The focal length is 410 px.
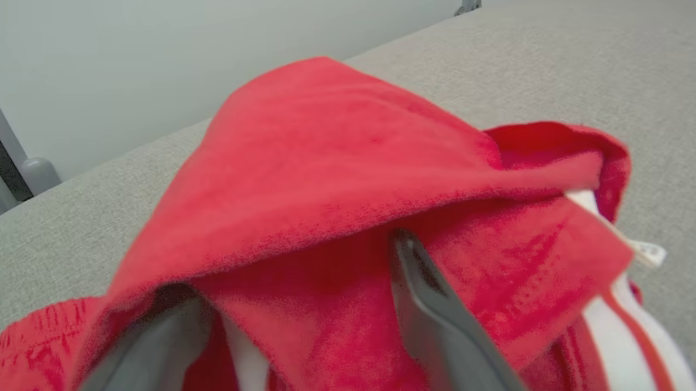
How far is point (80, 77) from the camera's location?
1.710ft

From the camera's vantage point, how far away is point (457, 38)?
1.645 feet

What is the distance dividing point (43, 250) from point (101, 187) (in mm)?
66

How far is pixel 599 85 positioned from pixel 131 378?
0.440 metres

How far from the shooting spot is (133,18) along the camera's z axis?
21.23 inches

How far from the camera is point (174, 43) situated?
0.599 meters

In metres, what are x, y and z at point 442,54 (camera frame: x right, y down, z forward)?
(0.102, -0.154, 0.462)

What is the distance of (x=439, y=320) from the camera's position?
7.7 cm

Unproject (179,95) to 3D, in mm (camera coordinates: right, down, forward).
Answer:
(-269, -163, 642)

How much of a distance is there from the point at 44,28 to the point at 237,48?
287mm

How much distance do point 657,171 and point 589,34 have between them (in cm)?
26.8

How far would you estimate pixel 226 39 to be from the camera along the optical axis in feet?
2.162

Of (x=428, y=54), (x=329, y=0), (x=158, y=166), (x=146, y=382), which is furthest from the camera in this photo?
(x=329, y=0)

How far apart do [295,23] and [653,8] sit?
0.524 metres

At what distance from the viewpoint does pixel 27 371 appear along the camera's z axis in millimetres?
123

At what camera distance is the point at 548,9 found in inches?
22.23

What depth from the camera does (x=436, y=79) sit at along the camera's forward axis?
413 millimetres

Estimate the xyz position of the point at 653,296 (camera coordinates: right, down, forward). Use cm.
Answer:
(15.1, 5.0, 20.8)

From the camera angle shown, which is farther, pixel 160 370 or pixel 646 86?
pixel 646 86

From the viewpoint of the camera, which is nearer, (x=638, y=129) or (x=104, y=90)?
(x=638, y=129)

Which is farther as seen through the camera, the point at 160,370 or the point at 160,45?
the point at 160,45

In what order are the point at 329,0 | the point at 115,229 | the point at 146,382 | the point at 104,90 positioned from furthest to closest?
the point at 329,0 → the point at 104,90 → the point at 115,229 → the point at 146,382

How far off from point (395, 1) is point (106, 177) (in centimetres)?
78.5
